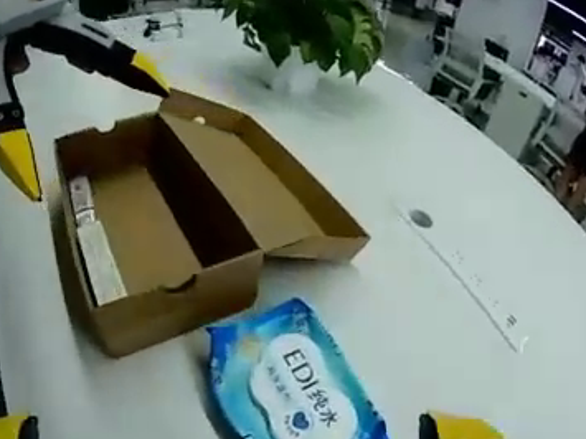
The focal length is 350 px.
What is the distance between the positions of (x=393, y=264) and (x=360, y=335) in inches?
4.90

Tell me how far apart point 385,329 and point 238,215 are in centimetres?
20.5

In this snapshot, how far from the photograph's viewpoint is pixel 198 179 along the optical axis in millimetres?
377

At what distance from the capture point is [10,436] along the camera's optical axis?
5.7 centimetres

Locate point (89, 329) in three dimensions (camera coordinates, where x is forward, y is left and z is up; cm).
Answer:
(29.2, 20.2, -10.7)

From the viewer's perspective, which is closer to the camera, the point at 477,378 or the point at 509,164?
the point at 477,378

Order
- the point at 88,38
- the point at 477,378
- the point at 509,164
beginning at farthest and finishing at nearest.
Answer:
the point at 509,164
the point at 477,378
the point at 88,38

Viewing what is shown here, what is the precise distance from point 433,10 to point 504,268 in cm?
588.2

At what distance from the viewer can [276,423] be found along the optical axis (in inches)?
9.44

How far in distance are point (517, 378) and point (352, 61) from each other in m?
0.640

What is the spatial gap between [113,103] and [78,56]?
1.581ft

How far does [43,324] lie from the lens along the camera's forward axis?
0.281 metres

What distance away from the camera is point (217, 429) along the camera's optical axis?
0.833 feet

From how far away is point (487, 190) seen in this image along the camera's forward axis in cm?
67.0

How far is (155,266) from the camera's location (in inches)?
14.38

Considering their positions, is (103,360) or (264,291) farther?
(264,291)

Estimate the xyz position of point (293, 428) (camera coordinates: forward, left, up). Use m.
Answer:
(0.239, -0.006, -0.163)

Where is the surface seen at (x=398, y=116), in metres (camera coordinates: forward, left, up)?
(0.831, -0.273, 0.264)

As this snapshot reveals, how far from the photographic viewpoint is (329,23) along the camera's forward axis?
0.613 m

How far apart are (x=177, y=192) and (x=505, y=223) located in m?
0.595

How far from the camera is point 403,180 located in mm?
603

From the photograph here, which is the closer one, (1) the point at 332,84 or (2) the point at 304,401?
(2) the point at 304,401

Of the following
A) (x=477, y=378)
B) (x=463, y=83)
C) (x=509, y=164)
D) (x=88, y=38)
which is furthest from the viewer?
(x=463, y=83)
